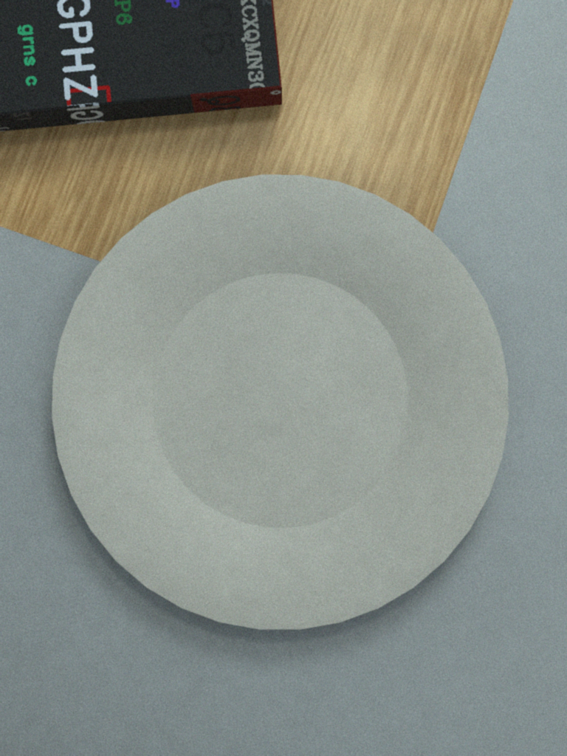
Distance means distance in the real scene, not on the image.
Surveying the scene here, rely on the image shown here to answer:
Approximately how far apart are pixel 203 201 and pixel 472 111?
0.137 meters

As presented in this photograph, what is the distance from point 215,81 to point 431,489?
211 millimetres

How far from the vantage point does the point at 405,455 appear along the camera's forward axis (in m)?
0.489

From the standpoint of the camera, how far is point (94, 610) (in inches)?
19.22

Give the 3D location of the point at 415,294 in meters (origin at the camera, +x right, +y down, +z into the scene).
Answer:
(0.061, -0.038, 0.492)

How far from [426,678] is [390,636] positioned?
0.97 inches

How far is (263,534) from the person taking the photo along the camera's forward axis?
0.486 meters

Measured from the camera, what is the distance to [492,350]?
486 mm

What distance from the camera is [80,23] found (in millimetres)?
490

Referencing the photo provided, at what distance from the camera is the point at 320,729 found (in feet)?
1.585

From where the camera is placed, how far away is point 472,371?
0.487 m

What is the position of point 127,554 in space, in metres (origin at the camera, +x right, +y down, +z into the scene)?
(-0.070, 0.079, 0.477)

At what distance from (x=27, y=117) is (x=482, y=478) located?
10.54 inches

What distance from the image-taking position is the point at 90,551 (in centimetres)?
49.1

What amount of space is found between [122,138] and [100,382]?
0.391 feet

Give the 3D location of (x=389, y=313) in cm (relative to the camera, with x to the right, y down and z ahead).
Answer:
(4.9, -3.0, 49.5)

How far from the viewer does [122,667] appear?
0.486m

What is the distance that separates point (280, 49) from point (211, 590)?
0.849 ft
